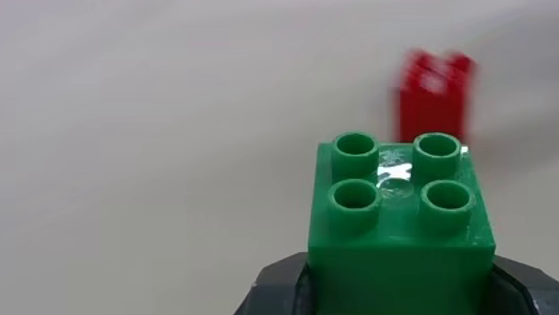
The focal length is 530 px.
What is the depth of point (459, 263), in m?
0.090
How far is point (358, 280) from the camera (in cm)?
9.4
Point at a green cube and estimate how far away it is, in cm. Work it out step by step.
Position in the image: (400, 248)
Endpoints: (311, 226), (490, 226)
Size in pixels = 490 - 311 = 179 px
True size: about 3.1 cm
Depth = focal length * true size / size in pixels = 530 * 3.1 / 179 = 9.2 cm
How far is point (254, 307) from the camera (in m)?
0.076
